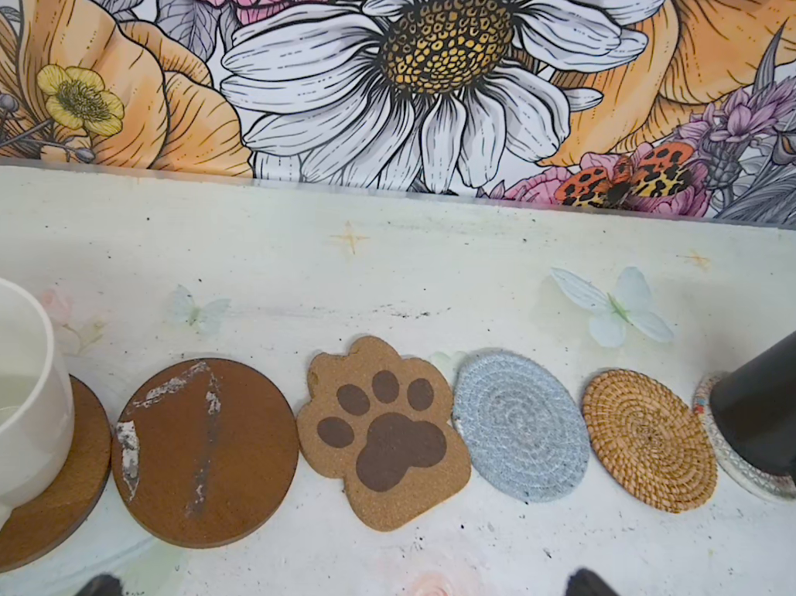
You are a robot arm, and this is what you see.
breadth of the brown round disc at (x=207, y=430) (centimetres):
11
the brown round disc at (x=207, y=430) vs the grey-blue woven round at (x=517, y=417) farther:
grey-blue woven round
